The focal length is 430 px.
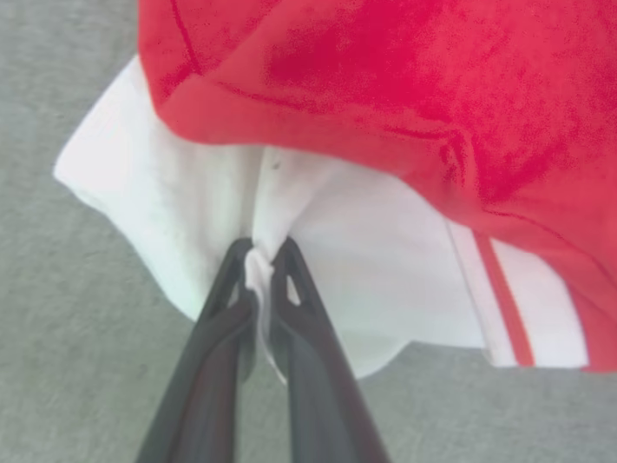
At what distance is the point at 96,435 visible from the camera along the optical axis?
0.420 feet

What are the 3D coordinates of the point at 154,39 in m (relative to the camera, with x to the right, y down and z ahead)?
(-0.042, -0.052, 0.110)

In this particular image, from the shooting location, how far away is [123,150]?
0.361 feet

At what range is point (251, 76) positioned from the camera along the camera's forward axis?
11.1 centimetres

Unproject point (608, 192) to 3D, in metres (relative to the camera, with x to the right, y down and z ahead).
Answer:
(0.086, -0.011, 0.124)

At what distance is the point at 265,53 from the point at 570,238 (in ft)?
0.321

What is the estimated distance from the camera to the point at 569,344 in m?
0.128

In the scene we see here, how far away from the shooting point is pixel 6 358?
4.88 inches

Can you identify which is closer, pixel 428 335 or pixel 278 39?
pixel 278 39

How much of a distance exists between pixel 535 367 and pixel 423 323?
46 millimetres

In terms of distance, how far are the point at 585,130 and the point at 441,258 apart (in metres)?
0.056

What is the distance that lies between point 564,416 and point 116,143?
0.168 meters

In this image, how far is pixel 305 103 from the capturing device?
0.375 ft

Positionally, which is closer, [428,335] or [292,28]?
[292,28]

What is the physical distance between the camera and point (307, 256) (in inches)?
4.72

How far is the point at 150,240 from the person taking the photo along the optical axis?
111 millimetres

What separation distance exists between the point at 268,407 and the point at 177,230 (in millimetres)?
62

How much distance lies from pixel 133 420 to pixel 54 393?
26mm

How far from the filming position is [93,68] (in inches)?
4.52

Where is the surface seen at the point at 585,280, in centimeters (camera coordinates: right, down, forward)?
(7.8, 1.4, 12.4)
